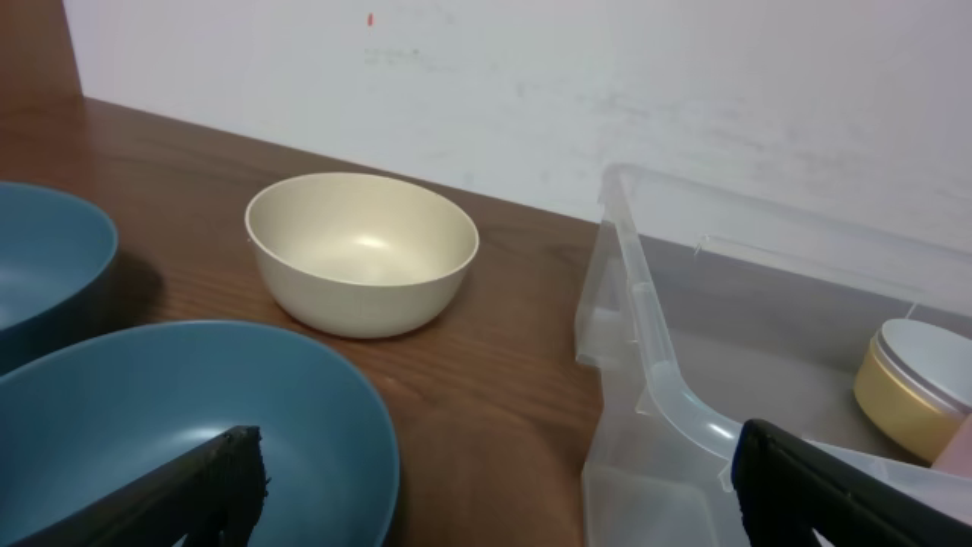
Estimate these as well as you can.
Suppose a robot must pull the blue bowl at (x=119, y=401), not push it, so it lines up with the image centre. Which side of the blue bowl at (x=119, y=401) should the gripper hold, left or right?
Right

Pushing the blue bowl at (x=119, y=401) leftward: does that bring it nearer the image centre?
No

